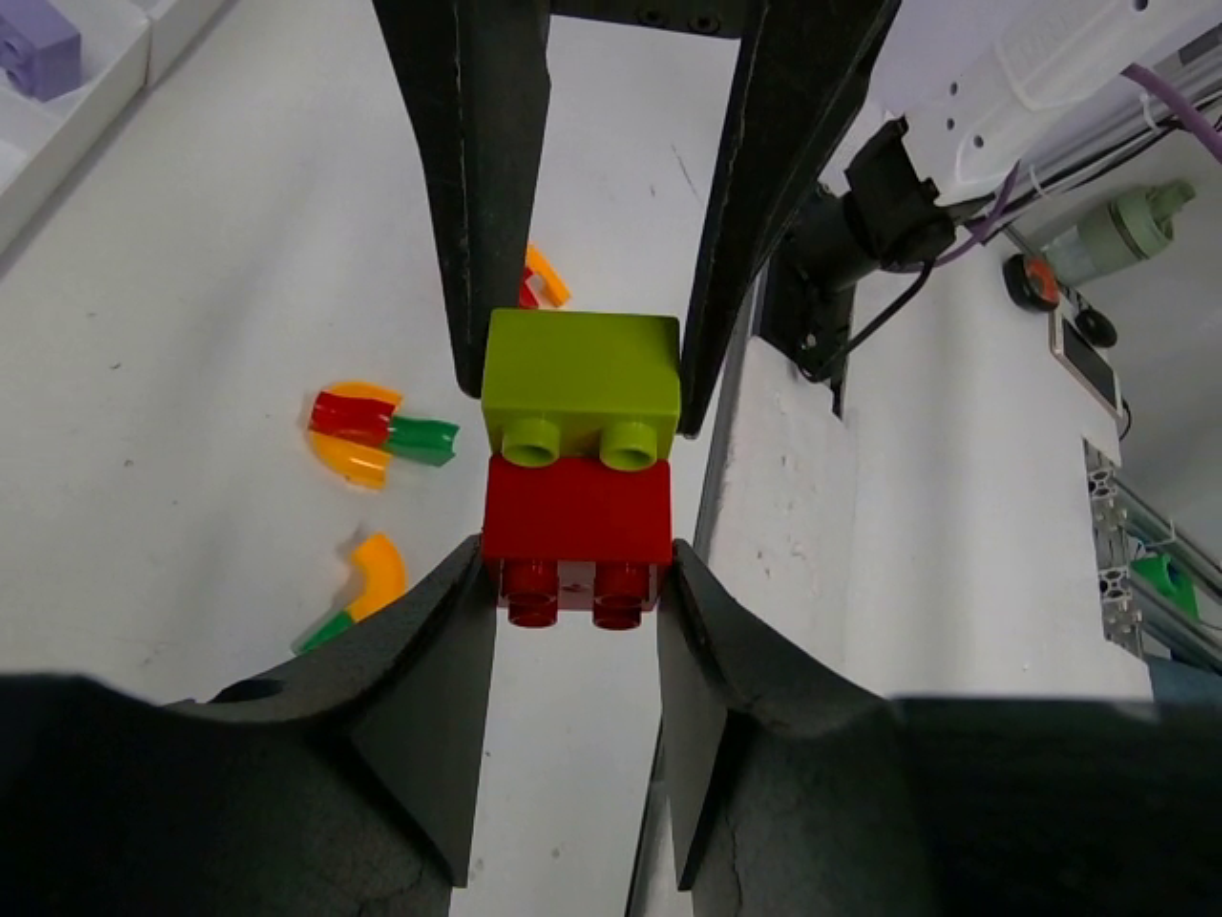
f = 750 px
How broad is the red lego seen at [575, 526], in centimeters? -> 3.1
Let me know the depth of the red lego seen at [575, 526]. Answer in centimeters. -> 12.4
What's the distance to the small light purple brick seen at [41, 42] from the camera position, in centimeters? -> 28.9
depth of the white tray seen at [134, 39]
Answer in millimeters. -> 309
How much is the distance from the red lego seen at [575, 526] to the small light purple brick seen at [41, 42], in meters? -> 0.323
